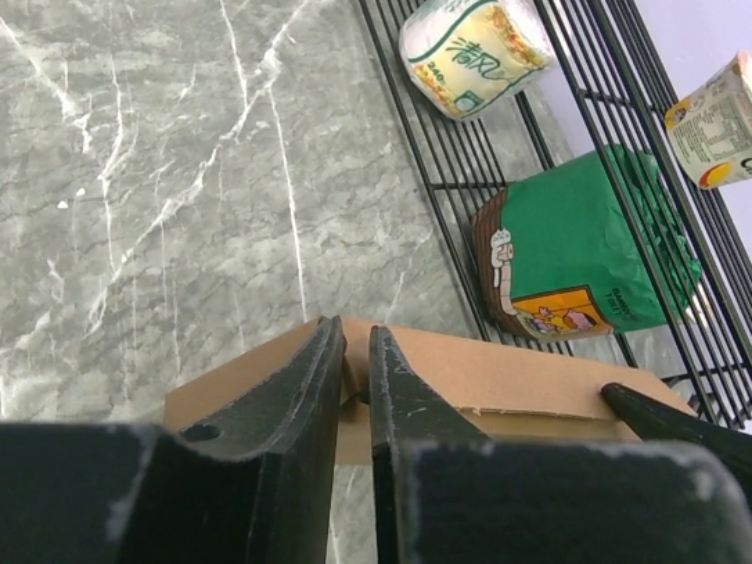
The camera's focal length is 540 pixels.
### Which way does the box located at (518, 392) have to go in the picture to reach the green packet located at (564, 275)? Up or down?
up

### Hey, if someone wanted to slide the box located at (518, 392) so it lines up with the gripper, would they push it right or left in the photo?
left

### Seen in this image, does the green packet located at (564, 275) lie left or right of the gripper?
right

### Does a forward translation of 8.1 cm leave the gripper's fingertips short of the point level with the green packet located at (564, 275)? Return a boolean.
true

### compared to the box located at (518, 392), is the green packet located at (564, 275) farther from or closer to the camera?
farther

